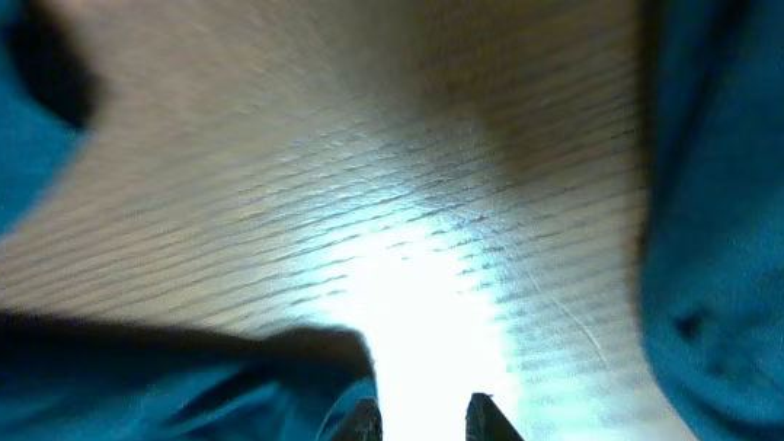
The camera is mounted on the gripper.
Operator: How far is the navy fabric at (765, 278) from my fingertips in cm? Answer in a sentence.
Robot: The Euclidean distance from the gripper fingertips to the navy fabric at (765, 278) is 9.9 cm.
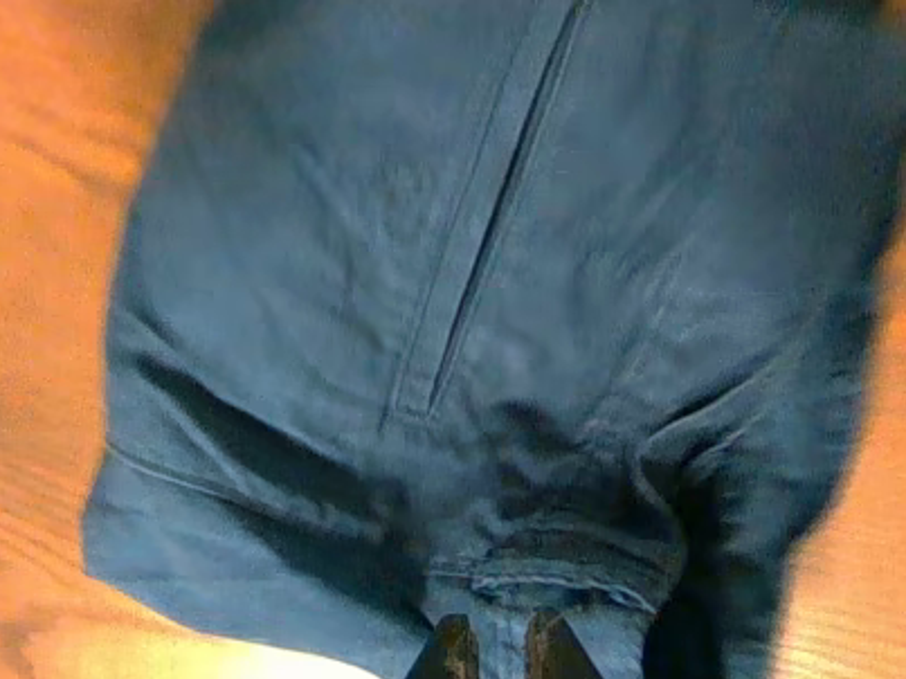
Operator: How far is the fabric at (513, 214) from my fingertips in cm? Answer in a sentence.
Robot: The Euclidean distance from the gripper fingertips to the fabric is 19.5 cm.
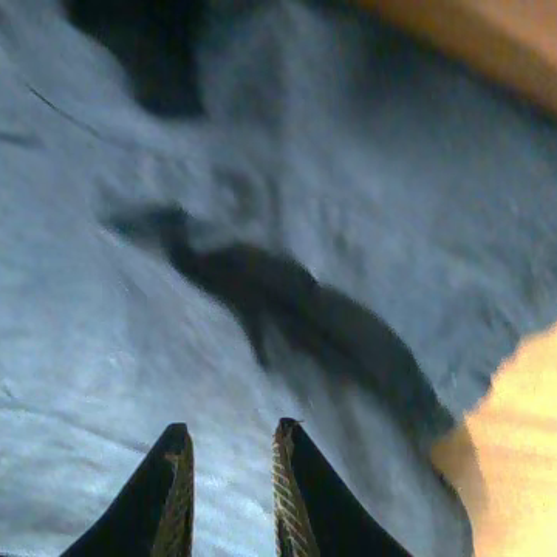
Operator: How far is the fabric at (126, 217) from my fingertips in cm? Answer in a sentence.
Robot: The Euclidean distance from the gripper fingertips to the fabric at (126, 217) is 10.4 cm.
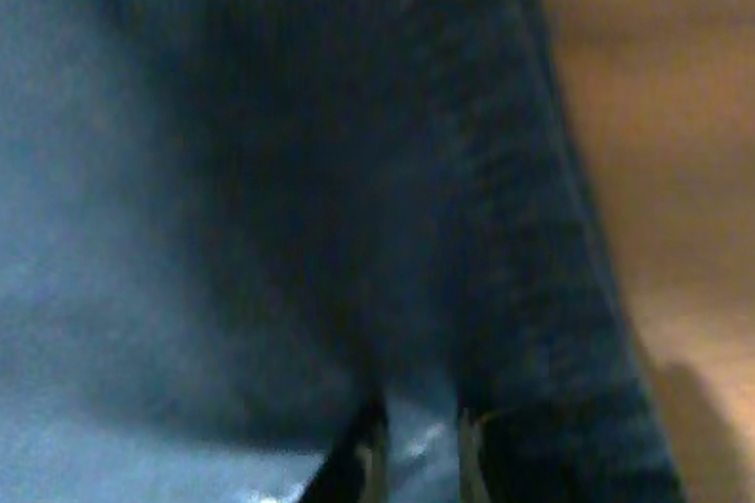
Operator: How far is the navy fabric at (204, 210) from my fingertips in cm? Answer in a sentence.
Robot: The Euclidean distance from the gripper fingertips to the navy fabric is 4.9 cm.
